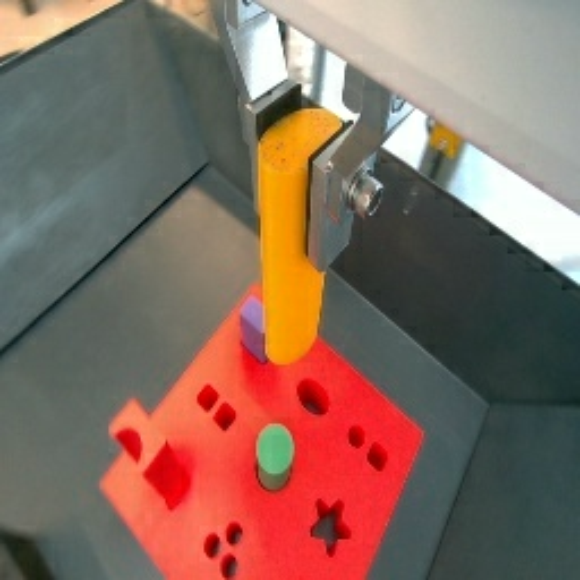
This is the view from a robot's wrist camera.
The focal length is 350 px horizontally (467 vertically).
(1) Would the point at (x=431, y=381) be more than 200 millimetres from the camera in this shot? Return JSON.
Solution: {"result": true}
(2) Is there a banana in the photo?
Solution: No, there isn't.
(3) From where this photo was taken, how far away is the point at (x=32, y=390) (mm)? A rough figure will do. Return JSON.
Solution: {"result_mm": 419}
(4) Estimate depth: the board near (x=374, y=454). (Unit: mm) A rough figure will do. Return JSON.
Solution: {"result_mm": 369}
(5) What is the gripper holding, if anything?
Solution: It is holding a long yellow-orange peg with rounded sides.
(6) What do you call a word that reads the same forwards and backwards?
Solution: A word that reads the same in both directions is called a palindrome.
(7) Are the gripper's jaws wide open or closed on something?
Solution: The jaws are closed on an object.
